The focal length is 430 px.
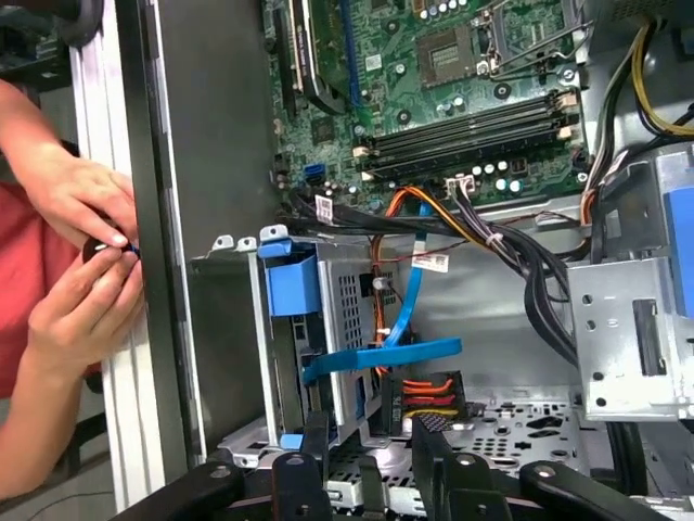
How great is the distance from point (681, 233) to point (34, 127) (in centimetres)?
63.1

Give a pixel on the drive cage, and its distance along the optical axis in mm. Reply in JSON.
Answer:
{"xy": [352, 315], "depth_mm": 260}

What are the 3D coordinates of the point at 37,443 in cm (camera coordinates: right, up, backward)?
(-36.7, -21.3, -50.9)

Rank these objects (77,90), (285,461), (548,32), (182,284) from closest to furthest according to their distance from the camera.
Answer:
1. (285,461)
2. (182,284)
3. (548,32)
4. (77,90)

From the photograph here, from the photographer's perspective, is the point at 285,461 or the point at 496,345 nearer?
the point at 285,461

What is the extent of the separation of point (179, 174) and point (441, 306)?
0.728 ft

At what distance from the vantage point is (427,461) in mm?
127

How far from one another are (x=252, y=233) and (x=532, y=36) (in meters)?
0.251

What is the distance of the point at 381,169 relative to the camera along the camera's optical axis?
32.5 cm

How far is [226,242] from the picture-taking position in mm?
241

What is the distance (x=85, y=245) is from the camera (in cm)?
45.0

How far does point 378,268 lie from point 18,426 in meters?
0.489

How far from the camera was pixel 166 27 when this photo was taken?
0.255m

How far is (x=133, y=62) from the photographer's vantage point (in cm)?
24.7

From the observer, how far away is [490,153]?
0.306 meters

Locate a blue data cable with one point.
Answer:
(380, 356)

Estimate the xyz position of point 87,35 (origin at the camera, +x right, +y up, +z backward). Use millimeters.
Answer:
(-310, 277, -513)

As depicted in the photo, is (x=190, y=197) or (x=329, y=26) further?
(x=329, y=26)

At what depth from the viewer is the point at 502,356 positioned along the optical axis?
1.099 ft
